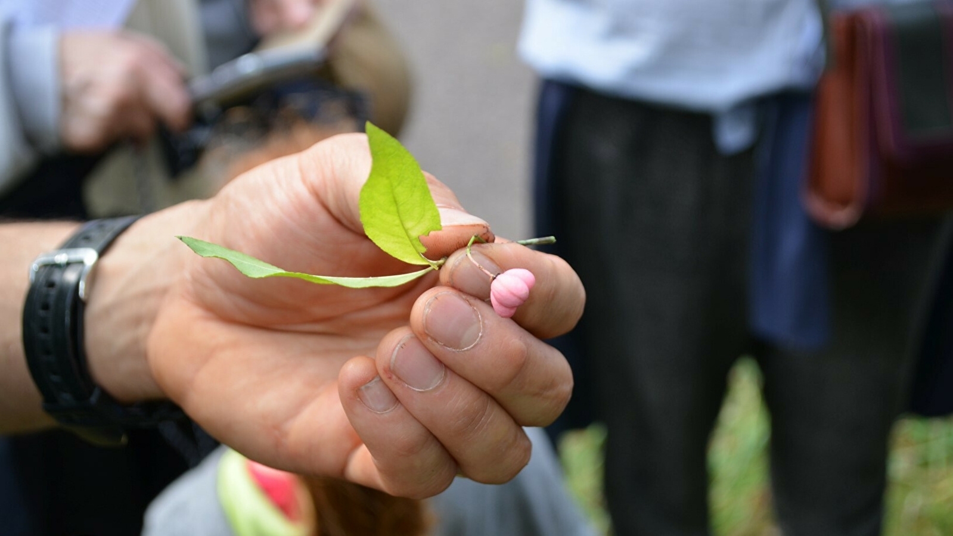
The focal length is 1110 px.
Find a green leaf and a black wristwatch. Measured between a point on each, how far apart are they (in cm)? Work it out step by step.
Green leaf: pixel (273, 270), depth: about 32.9 cm
Black wristwatch: pixel (68, 348), depth: about 40.8 cm
Gap across the image: about 9.3 cm
Depth gap = 40.8 - 32.9 = 7.9 cm
Straight-line distance = sqrt(gap across the image^2 + depth gap^2) = sqrt(9.3^2 + 7.9^2) = 12.2 cm
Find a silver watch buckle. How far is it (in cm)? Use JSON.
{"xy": [65, 261], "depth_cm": 42.2}
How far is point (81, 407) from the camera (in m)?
0.412
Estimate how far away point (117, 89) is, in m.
0.519
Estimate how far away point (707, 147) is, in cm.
55.6
